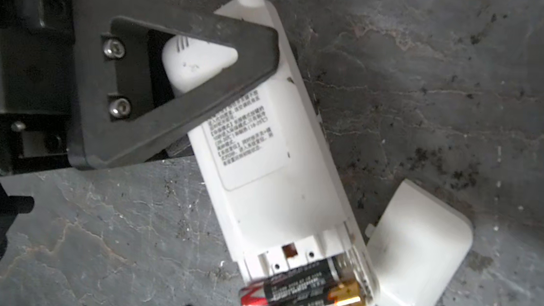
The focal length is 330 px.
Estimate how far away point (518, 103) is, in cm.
13.5
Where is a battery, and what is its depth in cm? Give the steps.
Location: (292, 284)
Edges: (240, 302), (339, 272)
Apparent span = sqrt((339 - 240)^2 + (302 - 272)^2) = 103 px
Physical span ≈ 4.1 cm
Depth = focal length * physical span / apparent span = 330 * 4.1 / 103 = 13.1 cm
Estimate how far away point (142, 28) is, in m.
0.131
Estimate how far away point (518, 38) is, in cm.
13.5
